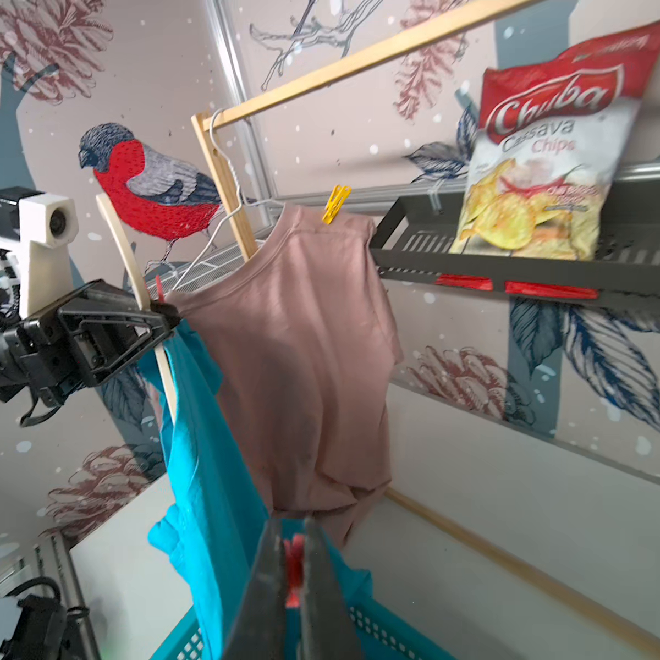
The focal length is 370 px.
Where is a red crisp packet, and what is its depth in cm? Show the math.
Location: (559, 108)
Opposite edges: (538, 257), (578, 44)
Size in the image = √((578 - 538)² + (257 - 44)²) = 217 px
Physical size ≈ 23.8 cm
Distance from the camera = focal length × physical size / size in the image = 370 × 23.8 / 217 = 40.6 cm
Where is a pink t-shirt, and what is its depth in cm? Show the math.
Location: (295, 324)
Opposite edges: (262, 246), (381, 493)
Size in the image = √((381 - 262)² + (493 - 246)²) = 274 px
Physical size ≈ 43.2 cm
Distance from the camera = focal length × physical size / size in the image = 370 × 43.2 / 274 = 58.3 cm
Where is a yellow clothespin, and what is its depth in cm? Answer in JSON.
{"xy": [331, 209], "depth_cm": 53.1}
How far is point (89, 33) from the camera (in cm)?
66.2
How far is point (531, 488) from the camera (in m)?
0.583
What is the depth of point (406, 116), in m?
0.626
